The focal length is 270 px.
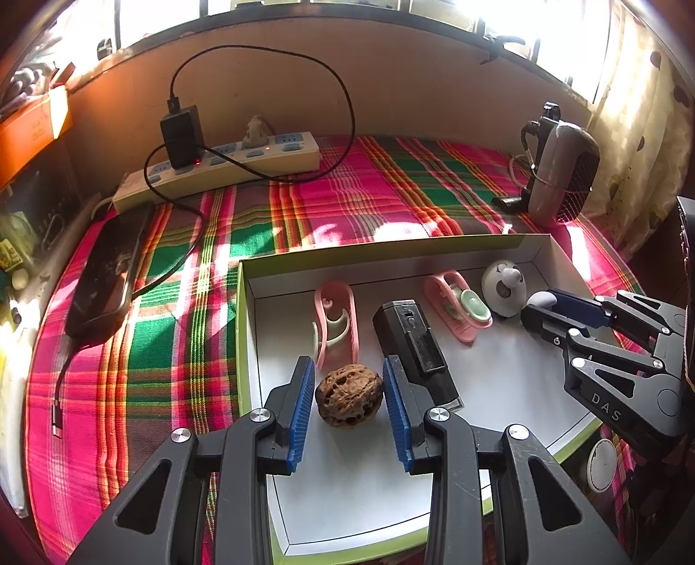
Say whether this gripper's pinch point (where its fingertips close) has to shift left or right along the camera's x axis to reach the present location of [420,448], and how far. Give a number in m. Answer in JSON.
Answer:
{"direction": "right", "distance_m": 0.022}

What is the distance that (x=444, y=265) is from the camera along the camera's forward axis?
0.178 metres

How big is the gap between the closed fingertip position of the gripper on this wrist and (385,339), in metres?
0.025

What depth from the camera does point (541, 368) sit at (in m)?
0.143

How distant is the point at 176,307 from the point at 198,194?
6.01 inches

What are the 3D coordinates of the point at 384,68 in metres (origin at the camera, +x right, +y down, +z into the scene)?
(0.054, -0.325, 0.281)

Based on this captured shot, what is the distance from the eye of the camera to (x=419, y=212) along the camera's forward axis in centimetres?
23.5

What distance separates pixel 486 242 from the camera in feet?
0.551

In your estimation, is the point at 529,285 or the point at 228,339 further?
the point at 529,285

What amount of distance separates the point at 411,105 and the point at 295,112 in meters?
0.180

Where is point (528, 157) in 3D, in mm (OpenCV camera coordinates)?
(234, -177, 253)

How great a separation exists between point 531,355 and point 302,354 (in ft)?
0.492

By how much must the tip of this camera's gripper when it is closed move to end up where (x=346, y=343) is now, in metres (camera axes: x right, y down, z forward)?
(0.000, -0.009, 0.007)

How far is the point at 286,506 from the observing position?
0.093m

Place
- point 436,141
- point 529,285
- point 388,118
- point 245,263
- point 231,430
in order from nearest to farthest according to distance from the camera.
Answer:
point 231,430 < point 245,263 < point 529,285 < point 388,118 < point 436,141

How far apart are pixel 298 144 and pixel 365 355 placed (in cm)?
23.6

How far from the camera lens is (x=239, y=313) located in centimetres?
11.6

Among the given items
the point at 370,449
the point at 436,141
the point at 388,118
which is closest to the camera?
the point at 370,449

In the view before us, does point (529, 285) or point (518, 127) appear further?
point (518, 127)

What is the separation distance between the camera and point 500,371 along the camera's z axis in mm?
141

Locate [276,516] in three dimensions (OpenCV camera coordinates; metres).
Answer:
(-0.032, 0.101, 0.087)

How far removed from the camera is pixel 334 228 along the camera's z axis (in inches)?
8.14

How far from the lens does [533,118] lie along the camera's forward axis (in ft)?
1.151

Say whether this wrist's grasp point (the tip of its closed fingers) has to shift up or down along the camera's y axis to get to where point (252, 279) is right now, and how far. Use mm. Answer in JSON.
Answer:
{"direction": "up", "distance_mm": 44}

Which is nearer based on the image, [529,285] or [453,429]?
[453,429]

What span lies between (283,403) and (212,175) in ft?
0.837
